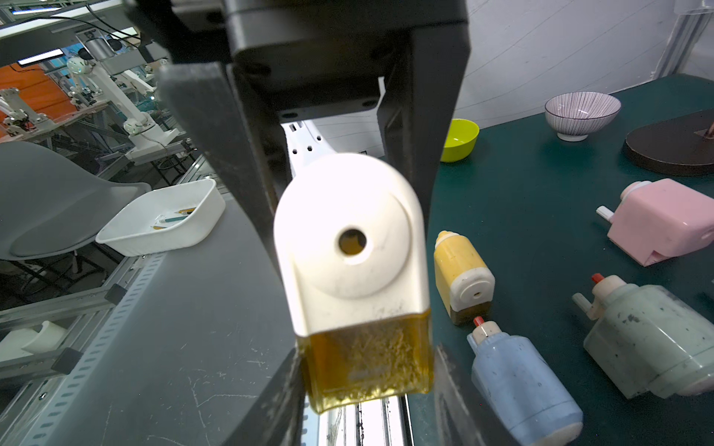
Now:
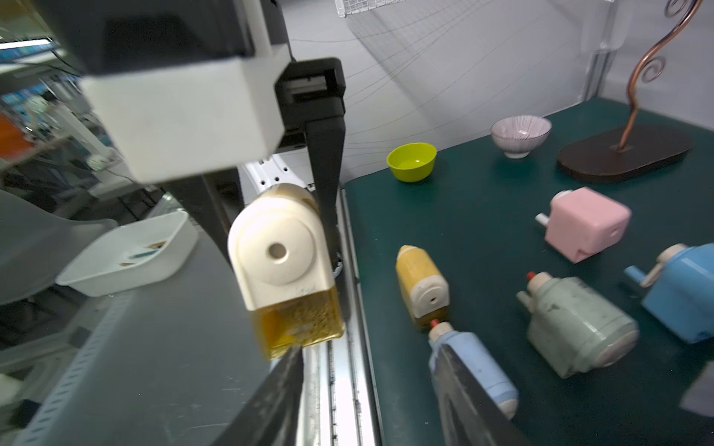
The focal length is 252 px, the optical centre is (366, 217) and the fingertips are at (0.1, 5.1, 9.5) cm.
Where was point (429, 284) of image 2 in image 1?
[475, 277]
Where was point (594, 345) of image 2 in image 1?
[688, 372]
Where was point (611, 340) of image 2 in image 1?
[712, 369]
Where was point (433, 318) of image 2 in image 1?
[474, 314]
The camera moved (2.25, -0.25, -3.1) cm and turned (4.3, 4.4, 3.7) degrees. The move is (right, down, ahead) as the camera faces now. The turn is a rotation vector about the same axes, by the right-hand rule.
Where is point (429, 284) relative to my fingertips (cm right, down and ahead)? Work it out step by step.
In image 1: (475, 277)
Lens distortion: small
Without the rotation = (475, 277) rotated by (-4.3, -4.4, -3.7) degrees = (459, 289)
Parallax in x = 459 − 429 = 30 px
Pixels from centre = 459 − 366 = 93 px
Depth = (focal length × move right − pixels from centre × move ahead) / parallax = (252 × 2.25 − 93 × (-3.1)) / 30 = (567 − (-288.3)) / 30 = 855.3 / 30 = 28.5 cm
Right of the camera ≈ 7.2 cm
Down from the camera ≈ 7.1 cm
From the fingertips = (right, down, depth) − fingertips = (7.2, 7.1, 28.5) − (0.1, 5.1, 9.5) = (7.1, 2.0, 19.0) cm
Between the fingers? no
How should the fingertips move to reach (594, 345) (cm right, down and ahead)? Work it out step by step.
In image 1: (688, 372)
Lens distortion: small
Without the rotation = (688, 372) rotated by (-4.3, -4.4, -3.7) degrees = (663, 363)
Parallax in x = 663 − 594 = 69 px
Pixels from centre = 663 − 366 = 297 px
Depth = (focal length × move right − pixels from centre × move ahead) / parallax = (252 × 2.25 − 297 × (-3.1)) / 69 = (567 − (-920.7)) / 69 = 1487.7 / 69 = 21.6 cm
Right of the camera ≈ 19.6 cm
Down from the camera ≈ 10.4 cm
From the fingertips = (right, down, depth) − fingertips = (19.6, 10.4, 21.6) − (0.1, 5.1, 9.5) = (19.5, 5.3, 12.1) cm
Between the fingers? no
